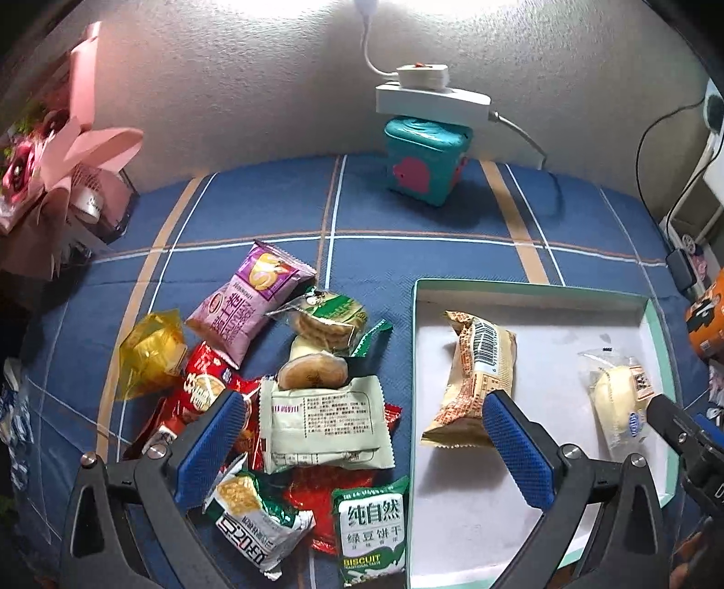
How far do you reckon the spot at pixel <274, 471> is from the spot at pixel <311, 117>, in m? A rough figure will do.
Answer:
0.38 m
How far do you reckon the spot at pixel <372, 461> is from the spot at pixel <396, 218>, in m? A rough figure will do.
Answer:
0.23 m
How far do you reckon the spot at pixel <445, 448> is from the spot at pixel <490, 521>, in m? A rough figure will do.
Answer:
0.07 m
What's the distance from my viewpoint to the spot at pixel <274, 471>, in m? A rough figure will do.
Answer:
0.15 m
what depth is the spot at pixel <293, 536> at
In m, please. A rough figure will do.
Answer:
0.12 m
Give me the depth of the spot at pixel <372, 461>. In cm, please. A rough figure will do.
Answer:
16 cm
